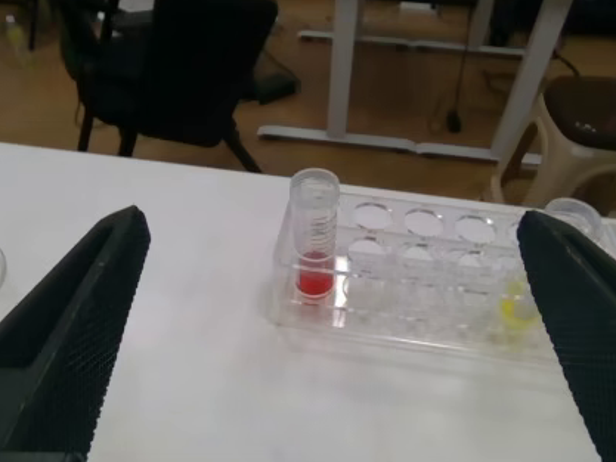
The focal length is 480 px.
Prompt: Depth of the spot at pixel <65, 118> minus depth of the spot at pixel <141, 25>? Report lengths in meters.
Response: 1.0

Prompt: Depth of the spot at pixel <321, 21> minus depth of the spot at pixel <16, 253>? Report lengths in meters.
Response: 2.2

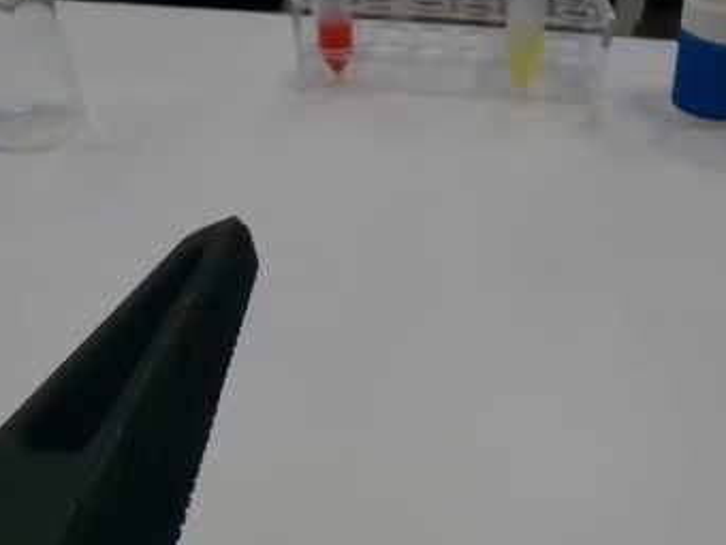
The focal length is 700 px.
Prompt: Depth of the spot at pixel <152, 22> minus depth of the spot at pixel <701, 488>? Report lengths in meters.
Response: 0.4

Prompt: Depth of the spot at pixel <325, 204> minus depth of the spot at pixel <722, 340>? Report lengths in meters.
Response: 0.1

